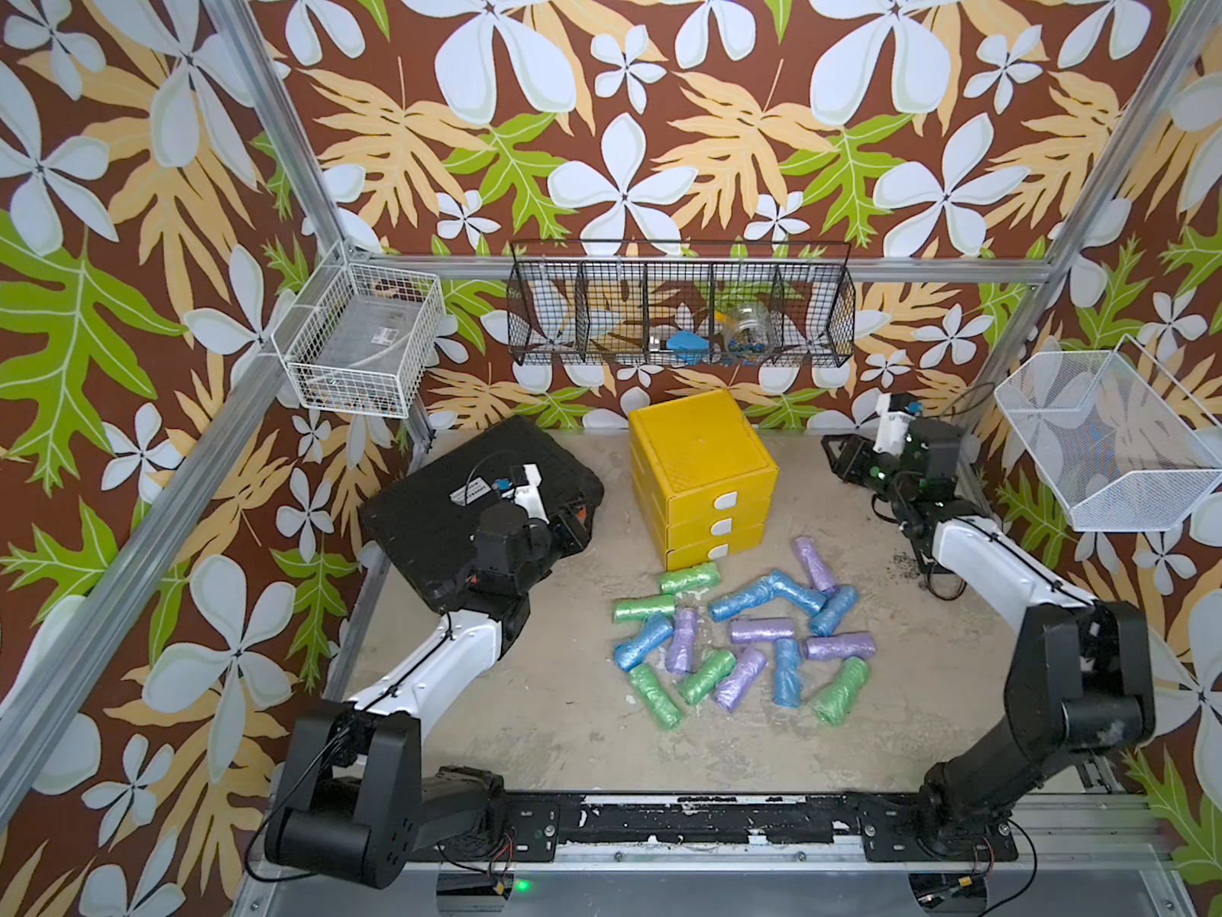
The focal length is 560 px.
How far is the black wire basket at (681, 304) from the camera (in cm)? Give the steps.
True size: about 20.9 cm
Endpoints: (681, 241), (681, 367)
Apparent size = 367 - 241 = 126 px
Depth = focal length * true size / apparent size = 560 * 20.9 / 126 = 92.9 cm
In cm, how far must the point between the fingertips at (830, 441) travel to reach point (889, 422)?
11.0
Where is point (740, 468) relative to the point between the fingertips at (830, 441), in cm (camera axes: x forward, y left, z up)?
-2.5, 14.9, -4.5
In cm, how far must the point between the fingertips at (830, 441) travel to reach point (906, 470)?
18.8
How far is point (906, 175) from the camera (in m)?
0.853
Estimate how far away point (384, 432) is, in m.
1.124
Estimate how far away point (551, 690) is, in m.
0.879
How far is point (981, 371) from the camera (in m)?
1.144
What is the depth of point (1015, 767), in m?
0.544
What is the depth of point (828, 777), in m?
0.807
